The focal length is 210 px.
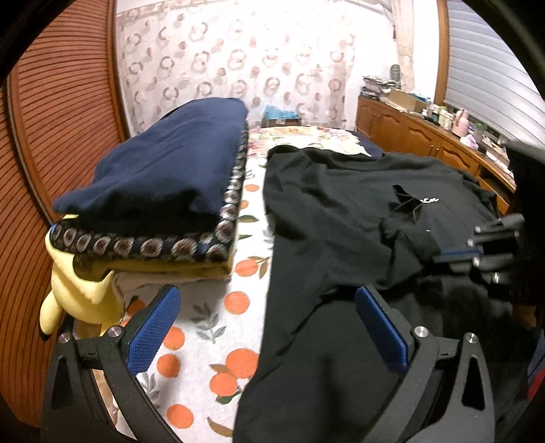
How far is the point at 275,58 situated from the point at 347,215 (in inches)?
75.02

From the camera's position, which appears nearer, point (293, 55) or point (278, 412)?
point (278, 412)

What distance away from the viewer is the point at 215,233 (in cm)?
13.3

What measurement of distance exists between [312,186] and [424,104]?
187.1cm

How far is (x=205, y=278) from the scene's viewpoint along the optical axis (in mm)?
161

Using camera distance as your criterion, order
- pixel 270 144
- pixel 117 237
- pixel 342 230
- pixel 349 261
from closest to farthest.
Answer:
1. pixel 117 237
2. pixel 349 261
3. pixel 342 230
4. pixel 270 144

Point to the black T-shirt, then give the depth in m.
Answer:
[323,218], 0.218 m

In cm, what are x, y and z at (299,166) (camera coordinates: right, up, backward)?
(4.5, 9.2, -28.9)

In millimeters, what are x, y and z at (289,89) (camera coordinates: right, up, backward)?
(194, 1304, -1625)

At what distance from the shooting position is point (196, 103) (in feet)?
0.71

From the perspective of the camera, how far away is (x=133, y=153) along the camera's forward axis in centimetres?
16.4

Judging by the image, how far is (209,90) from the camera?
150.7 cm

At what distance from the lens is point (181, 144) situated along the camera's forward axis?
0.14 m

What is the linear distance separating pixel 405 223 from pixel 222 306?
220 mm

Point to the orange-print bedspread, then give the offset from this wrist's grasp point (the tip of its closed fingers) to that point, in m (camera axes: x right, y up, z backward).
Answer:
(204, 327), offset (-0.048, -0.039, -0.015)

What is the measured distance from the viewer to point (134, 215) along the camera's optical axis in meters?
0.12

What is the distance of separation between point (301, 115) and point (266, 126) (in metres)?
0.39

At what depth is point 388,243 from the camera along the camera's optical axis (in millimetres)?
194

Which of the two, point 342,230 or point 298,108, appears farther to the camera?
point 298,108
